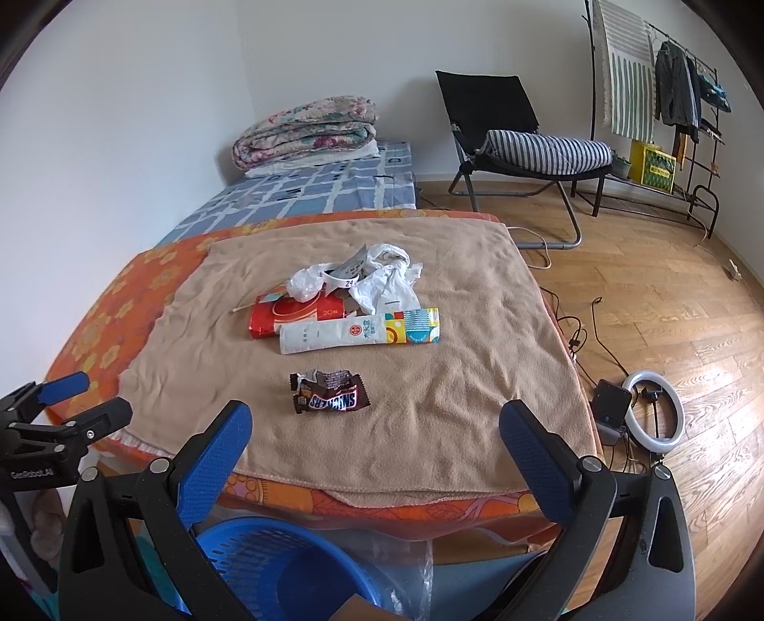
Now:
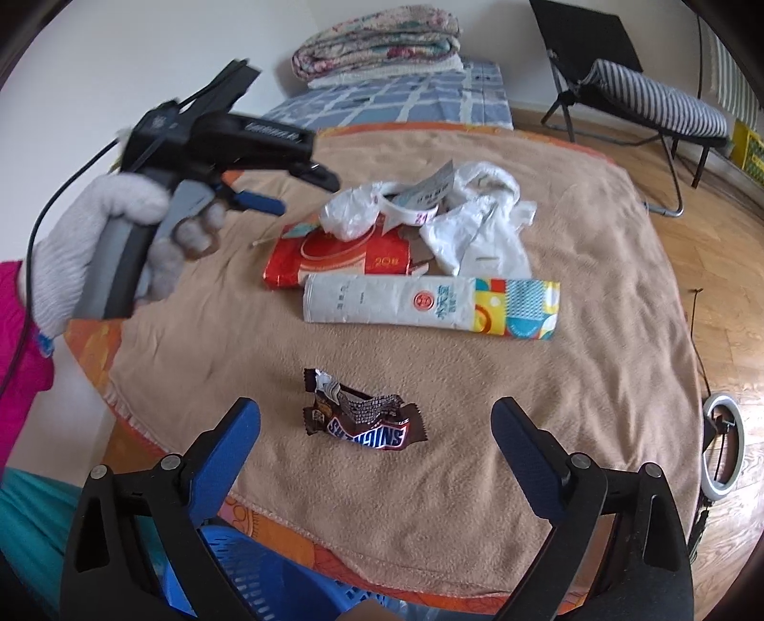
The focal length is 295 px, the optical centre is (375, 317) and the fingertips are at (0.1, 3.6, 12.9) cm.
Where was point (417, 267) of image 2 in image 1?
[349, 313]
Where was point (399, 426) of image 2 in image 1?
[352, 390]
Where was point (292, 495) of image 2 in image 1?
[290, 457]
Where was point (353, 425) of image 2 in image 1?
[326, 391]
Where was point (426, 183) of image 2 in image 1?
[350, 261]
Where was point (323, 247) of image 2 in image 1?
[287, 308]
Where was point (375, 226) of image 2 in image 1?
[320, 291]
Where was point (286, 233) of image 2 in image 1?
[260, 301]
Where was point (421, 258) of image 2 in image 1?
[351, 309]
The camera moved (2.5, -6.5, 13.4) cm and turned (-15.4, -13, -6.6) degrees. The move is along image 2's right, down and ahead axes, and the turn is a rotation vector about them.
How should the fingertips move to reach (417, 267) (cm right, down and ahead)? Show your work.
In image 1: (349, 313)
Lens distortion: small
Corrected for the turn = (349, 313) rotated by (15.4, 13, 6.6) degrees = (422, 232)
Parallax in y = 232 - 267 = -35 px
Pixels from centre = 232 - 317 = -85 px
Depth = (focal length · move down - pixels from centre · move ahead) / parallax = (295 · (-6.5) - (-85) · 13.4) / (-35) = (-1917.5 - (-1139)) / (-35) = -778.5 / (-35) = 22.2 cm
Right of the camera = (x - centre x) · depth / focal length = (417 - 375) · 22.2 / 295 = 3.2 cm
Down from the camera = (y - centre y) · depth / focal length = (267 - 317) · 22.2 / 295 = -3.8 cm
Offset = (right, down, depth) - fingertips = (3.2, -3.8, 22.2) - (0.1, 3.6, 12.9) = (3.1, -7.4, 9.3) cm
If I closed now, would that point be between the fingertips? no
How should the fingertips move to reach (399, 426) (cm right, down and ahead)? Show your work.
In image 1: (352, 390)
Lens distortion: small
Corrected for the turn = (352, 390) rotated by (15.4, 13, 6.6) degrees = (416, 310)
Parallax in y = 310 - 426 = -116 px
Pixels from centre = 310 - 317 = -7 px
Depth = (focal length · move down - pixels from centre · move ahead) / parallax = (295 · (-6.5) - (-7) · 13.4) / (-116) = (-1917.5 - (-93.8)) / (-116) = -1823.7 / (-116) = 15.7 cm
Right of the camera ≈ 1.4 cm
Down from the camera ≈ 6.2 cm
Offset = (right, down, depth) - fingertips = (1.4, 6.2, 15.7) - (0.1, 3.6, 12.9) = (1.3, 2.6, 2.8) cm
If I closed now, would that point be between the fingertips? no
